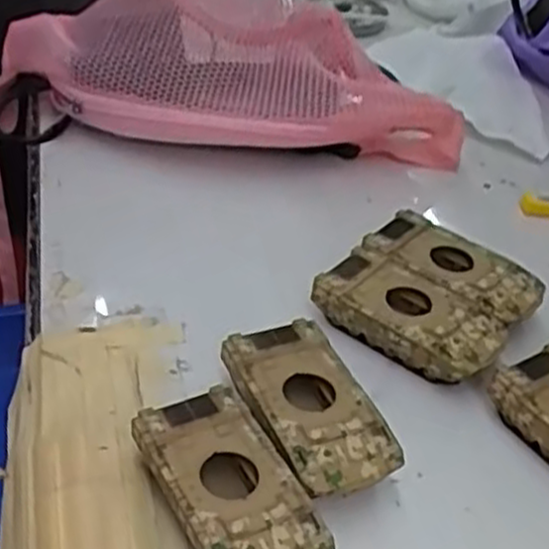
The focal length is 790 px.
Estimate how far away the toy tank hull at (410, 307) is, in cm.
42.1
